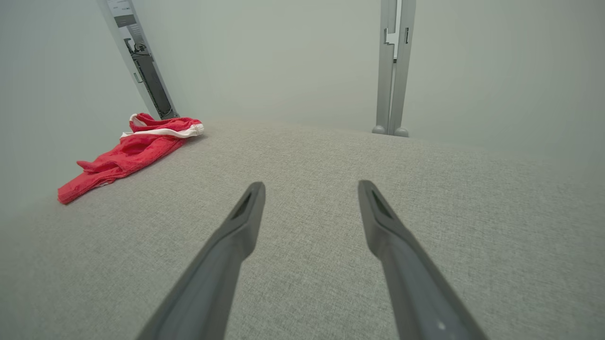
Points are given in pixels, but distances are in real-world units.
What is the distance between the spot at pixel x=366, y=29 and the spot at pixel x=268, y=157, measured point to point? I'd say 47.5 centimetres.
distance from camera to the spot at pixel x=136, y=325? It's roughly 18.7 centimetres from the lens.
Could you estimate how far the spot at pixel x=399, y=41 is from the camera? Its depth is about 58.2 centimetres.
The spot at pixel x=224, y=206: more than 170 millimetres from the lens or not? Yes
